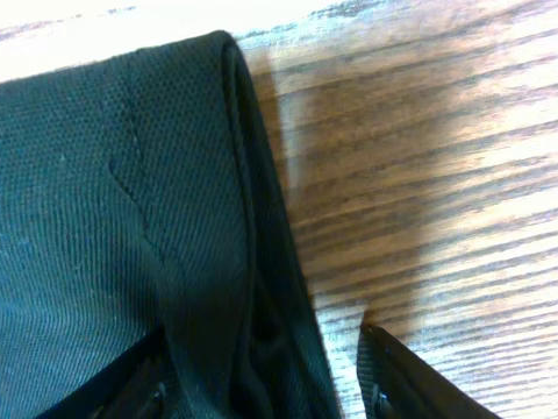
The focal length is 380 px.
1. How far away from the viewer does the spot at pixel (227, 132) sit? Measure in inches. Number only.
2.8
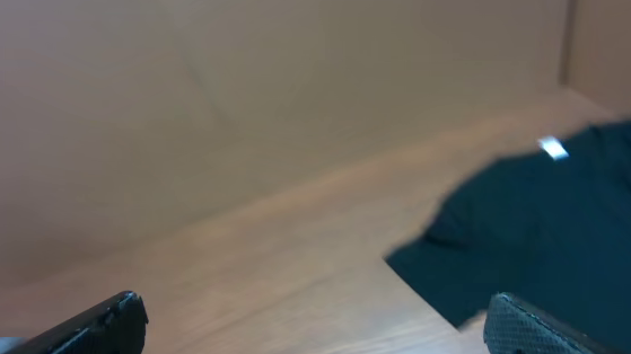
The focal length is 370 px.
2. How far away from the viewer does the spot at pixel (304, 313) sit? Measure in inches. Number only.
22.4
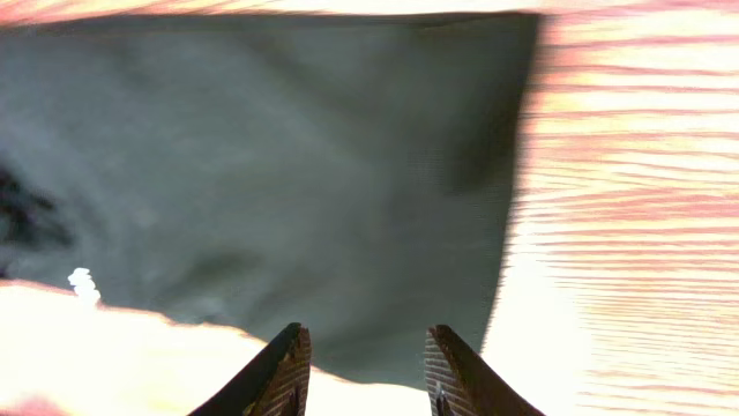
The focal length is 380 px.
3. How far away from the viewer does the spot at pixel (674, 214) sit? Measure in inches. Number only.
5.1
